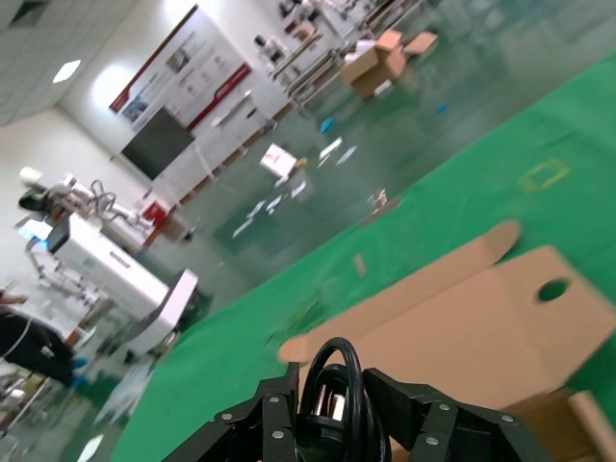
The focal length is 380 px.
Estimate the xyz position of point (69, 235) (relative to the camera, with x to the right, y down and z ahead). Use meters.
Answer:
(-1.701, 0.013, 2.647)

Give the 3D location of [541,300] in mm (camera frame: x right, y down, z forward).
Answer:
(170, 50, 275)

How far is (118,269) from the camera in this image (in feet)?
9.296

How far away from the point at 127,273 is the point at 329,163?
1996 mm

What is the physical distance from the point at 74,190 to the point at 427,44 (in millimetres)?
3700

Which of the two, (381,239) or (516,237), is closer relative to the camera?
(516,237)

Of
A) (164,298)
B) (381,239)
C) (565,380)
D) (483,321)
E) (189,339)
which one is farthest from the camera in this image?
(164,298)

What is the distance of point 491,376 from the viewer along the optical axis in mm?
237

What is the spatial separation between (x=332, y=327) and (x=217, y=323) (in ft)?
1.110

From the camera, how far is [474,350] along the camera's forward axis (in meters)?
0.272

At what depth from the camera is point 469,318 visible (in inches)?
12.40

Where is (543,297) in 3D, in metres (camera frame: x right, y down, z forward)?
(0.174, 0.048, 0.278)

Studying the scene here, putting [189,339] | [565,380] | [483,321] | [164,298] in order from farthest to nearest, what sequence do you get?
[164,298], [189,339], [483,321], [565,380]

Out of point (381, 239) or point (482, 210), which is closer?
point (482, 210)

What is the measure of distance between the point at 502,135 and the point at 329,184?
2688 millimetres

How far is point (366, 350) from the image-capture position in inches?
14.95

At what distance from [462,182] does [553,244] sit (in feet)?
0.602

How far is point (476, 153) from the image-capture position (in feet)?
1.706

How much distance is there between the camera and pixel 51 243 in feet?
8.901

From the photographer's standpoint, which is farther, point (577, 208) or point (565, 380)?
point (577, 208)

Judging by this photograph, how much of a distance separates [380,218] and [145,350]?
2746 mm

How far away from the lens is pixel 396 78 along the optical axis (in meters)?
4.008

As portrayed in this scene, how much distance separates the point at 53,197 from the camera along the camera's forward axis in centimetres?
274.7
